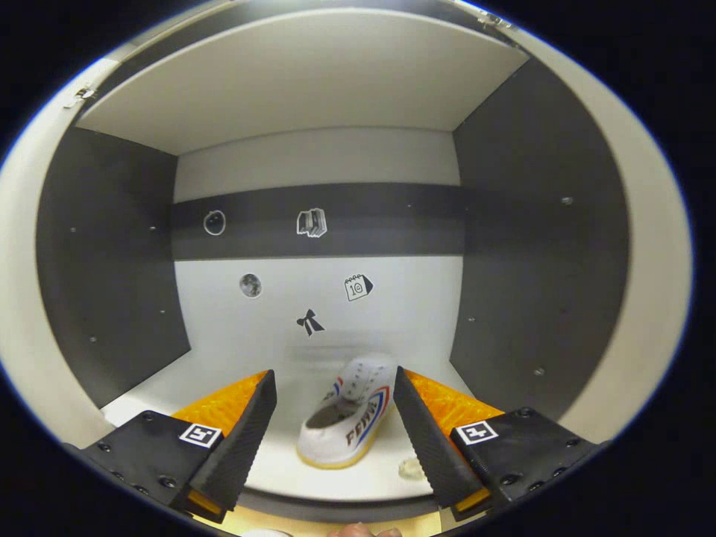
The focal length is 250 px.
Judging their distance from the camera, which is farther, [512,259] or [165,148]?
[165,148]

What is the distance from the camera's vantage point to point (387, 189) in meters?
0.33

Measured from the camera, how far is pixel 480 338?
0.906 ft

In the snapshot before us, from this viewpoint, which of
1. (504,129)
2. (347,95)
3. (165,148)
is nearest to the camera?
(504,129)

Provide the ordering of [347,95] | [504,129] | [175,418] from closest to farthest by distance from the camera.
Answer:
[175,418]
[504,129]
[347,95]

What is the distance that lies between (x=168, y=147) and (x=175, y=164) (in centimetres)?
4.5

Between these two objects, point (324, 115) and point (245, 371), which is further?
point (245, 371)

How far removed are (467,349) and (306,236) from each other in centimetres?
30.1

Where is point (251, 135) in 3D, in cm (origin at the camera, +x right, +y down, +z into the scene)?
(-16.4, -24.7, 30.0)

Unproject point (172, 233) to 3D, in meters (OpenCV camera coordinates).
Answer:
(-0.309, -0.070, 0.309)

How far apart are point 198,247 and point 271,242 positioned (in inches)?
5.10

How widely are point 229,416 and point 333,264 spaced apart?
0.27 meters

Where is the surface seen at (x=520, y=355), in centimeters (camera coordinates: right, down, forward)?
(17.2, 9.8, 18.8)

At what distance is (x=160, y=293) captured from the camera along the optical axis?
284 mm

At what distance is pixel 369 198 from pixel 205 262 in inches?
10.91

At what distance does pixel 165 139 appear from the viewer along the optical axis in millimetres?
226

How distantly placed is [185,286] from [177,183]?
0.686 feet

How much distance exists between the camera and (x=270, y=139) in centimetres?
30.7

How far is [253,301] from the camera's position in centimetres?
33.5

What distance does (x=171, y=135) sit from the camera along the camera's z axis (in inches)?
8.85

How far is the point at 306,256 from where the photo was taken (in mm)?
331

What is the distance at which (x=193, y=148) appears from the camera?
11.41 inches

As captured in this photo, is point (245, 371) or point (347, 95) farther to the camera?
point (245, 371)
